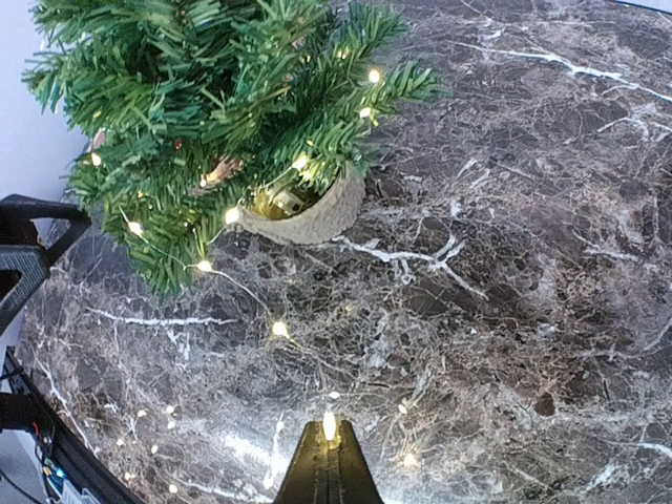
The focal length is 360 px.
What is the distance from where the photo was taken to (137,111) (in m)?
0.139

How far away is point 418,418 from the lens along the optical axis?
24.0cm

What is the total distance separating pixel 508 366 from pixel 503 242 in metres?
0.095

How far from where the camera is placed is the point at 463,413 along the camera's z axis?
229 mm

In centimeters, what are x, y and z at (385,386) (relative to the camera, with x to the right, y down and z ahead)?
(4.5, 10.1, 25.7)

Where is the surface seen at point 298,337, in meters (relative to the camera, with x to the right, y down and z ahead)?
(-0.023, 0.072, 0.297)

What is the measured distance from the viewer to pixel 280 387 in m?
0.288

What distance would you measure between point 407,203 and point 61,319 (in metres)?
0.533

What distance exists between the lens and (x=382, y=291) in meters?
0.282

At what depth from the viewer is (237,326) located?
1.062 ft

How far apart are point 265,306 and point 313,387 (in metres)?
0.087

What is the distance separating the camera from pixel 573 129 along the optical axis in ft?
0.841

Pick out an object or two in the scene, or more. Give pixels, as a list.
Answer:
- light string (278, 329)

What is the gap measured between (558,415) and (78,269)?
621 mm

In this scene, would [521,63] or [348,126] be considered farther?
[521,63]

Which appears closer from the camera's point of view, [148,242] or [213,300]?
[148,242]

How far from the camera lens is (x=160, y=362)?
1.141 ft

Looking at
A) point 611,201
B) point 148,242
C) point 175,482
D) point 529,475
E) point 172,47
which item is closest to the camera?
point 172,47
